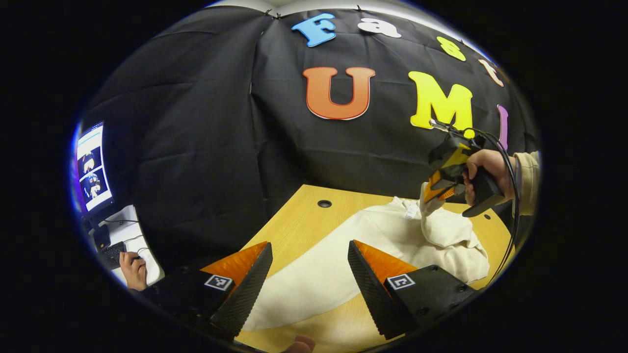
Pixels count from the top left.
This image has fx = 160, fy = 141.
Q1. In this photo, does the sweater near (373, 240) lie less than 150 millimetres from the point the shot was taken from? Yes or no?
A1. No

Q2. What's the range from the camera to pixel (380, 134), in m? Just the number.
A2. 0.554

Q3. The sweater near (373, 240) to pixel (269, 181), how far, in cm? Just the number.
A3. 60.8

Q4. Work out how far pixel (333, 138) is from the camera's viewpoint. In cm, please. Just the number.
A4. 62.0

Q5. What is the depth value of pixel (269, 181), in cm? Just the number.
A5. 79.4

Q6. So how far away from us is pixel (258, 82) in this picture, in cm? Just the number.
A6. 58.2

